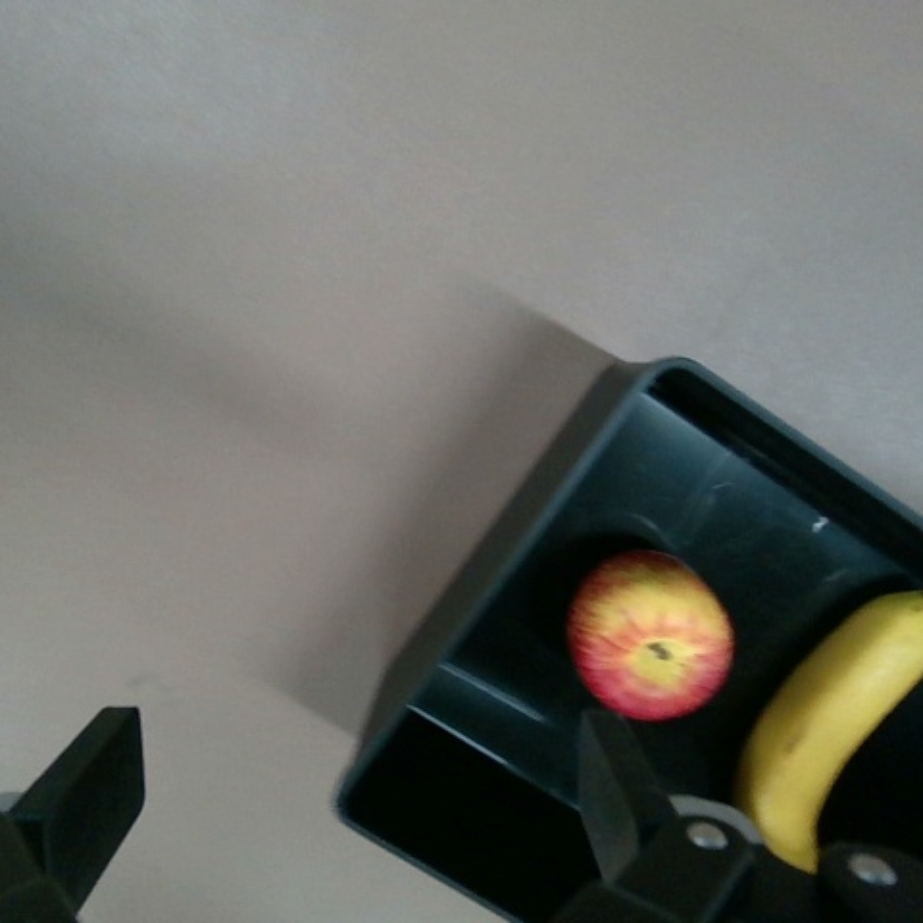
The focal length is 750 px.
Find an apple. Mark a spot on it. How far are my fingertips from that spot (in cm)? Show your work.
Where the fingertips would meet: at (361, 751), depth ~ 16.4 cm
Apple: at (648, 635), depth ~ 32.6 cm
Forward = object depth - fingertip depth = 32.6 - 16.4 = 16.2 cm
Right of the fingertips ~ 11.6 cm
Down from the fingertips ~ 1.0 cm
Straight-line distance = sqrt(forward**2 + right**2 + down**2) = sqrt(16.2**2 + 11.6**2 + 1.0**2) = 19.9 cm
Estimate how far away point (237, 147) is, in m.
0.35
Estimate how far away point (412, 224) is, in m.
0.36
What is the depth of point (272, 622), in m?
0.41
